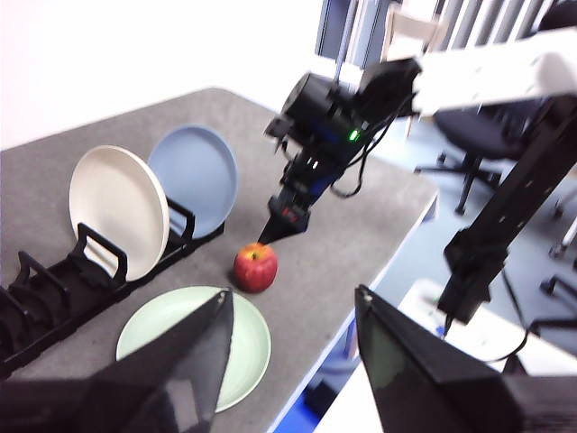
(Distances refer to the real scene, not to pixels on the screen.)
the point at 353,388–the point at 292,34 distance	1338 millimeters
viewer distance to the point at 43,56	842 millimeters
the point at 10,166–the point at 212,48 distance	661 millimeters
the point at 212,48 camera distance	1233 millimeters
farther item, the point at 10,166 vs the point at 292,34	the point at 292,34
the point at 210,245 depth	744 millimeters
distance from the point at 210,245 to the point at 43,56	536 millimeters
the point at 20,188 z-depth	775 millimeters
